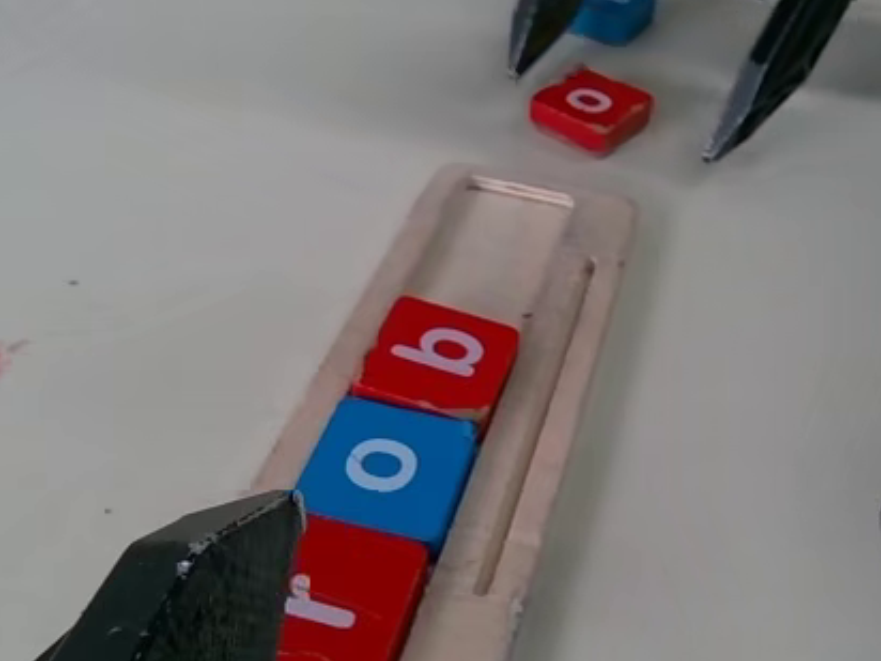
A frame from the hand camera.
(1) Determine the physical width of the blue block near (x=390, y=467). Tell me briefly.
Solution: About 0.031 meters.
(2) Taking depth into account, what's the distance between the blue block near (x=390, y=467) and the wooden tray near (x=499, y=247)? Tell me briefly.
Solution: Best guess: 0.086 meters.
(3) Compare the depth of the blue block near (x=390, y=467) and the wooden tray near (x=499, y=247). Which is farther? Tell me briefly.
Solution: The wooden tray, by depth.
